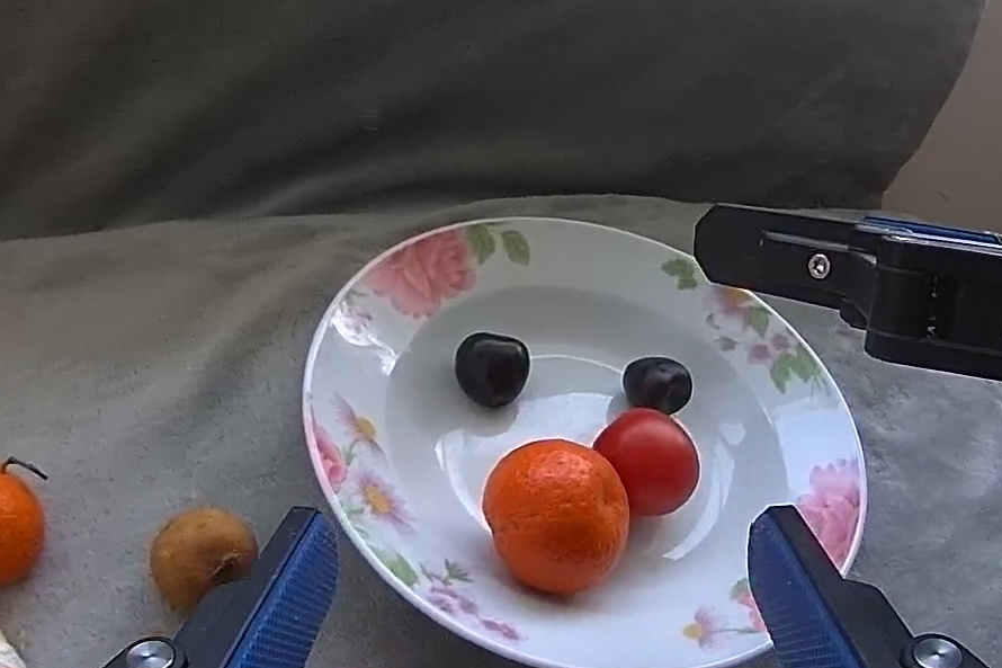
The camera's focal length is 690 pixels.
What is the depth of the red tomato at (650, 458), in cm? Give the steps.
Real size: about 3.4 cm
Endpoints: (624, 411), (679, 508)
Size in pixels = sqrt((679 - 624)^2 + (508 - 411)^2) = 112 px
Distance from the camera = focal length * real size / size in pixels = 690 * 3.4 / 112 = 20.9 cm
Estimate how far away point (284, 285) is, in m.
0.249
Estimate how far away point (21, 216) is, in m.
0.253
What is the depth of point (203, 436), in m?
0.196
